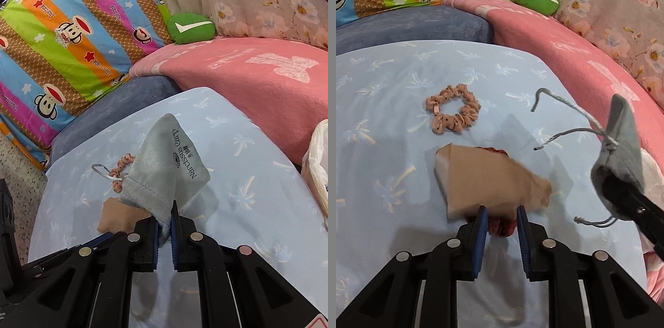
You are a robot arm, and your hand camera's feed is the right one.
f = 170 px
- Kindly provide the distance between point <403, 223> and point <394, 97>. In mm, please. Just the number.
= 170
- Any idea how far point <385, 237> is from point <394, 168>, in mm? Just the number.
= 70
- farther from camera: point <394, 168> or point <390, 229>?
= point <394, 168>
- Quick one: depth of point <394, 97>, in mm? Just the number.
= 194
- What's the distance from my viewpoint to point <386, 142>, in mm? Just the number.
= 163
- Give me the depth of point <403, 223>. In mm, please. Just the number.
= 134
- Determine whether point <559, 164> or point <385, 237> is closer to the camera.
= point <385, 237>
